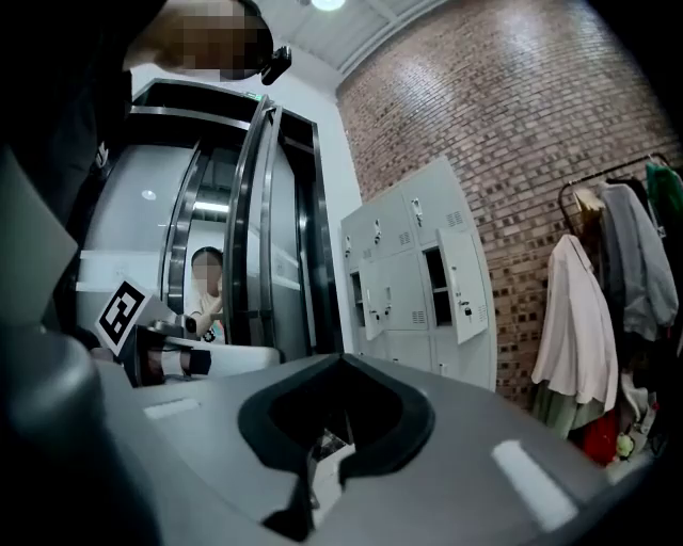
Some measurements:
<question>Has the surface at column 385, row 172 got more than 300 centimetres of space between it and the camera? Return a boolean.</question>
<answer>false</answer>
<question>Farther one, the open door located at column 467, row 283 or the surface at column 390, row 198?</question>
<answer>surface at column 390, row 198</answer>
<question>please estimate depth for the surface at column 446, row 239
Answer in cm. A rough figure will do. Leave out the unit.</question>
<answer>54</answer>
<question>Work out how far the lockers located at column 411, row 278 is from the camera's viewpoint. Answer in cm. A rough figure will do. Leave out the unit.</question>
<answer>86</answer>
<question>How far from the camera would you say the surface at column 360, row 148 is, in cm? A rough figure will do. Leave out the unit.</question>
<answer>179</answer>
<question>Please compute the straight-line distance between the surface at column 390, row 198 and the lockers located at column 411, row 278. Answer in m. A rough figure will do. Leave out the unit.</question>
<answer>0.54</answer>
